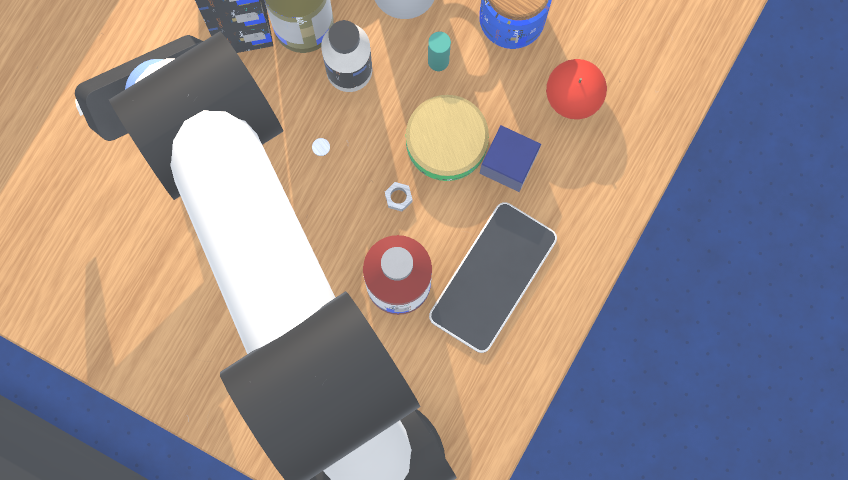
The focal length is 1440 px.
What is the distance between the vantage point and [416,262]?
1361 mm

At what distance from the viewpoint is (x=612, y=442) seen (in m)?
2.12

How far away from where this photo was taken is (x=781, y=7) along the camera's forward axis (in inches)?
87.92

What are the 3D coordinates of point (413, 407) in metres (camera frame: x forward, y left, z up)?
(1.045, 0.008, -0.122)

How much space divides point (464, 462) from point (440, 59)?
410 mm

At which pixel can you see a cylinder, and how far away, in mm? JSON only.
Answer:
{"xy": [439, 51], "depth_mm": 1447}

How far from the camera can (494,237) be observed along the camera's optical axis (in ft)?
4.84

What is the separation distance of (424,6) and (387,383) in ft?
1.97

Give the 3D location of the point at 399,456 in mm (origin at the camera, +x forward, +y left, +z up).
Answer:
(1197, 20, -180)

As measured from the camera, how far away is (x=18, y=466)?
151.7cm

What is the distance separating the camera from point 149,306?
1470 mm

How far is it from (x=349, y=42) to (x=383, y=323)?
0.948 ft

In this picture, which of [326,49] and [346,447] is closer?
[346,447]

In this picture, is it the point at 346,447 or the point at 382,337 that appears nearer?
the point at 346,447

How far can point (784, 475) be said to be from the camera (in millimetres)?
2117

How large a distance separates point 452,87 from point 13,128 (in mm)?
460

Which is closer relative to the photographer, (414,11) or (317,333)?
(317,333)

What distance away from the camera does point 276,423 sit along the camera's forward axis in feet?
3.29
